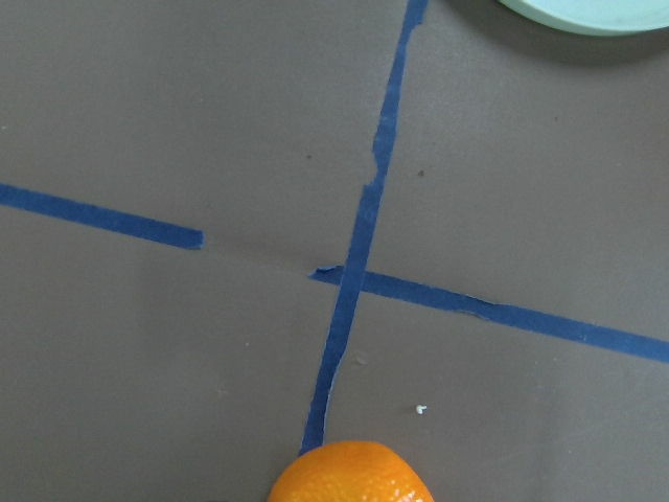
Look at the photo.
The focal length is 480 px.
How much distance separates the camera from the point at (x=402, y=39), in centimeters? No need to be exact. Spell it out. Twenty-four centimetres.
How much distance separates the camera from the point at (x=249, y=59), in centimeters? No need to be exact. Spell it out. Twenty-four centimetres.
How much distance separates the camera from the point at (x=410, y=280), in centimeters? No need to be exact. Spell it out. Twenty-three centimetres.
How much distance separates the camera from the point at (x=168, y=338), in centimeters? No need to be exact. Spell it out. Twenty-two centimetres.
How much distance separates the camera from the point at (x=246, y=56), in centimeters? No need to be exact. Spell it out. Twenty-four centimetres.
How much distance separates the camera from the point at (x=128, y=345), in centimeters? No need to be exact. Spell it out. Twenty-two centimetres.
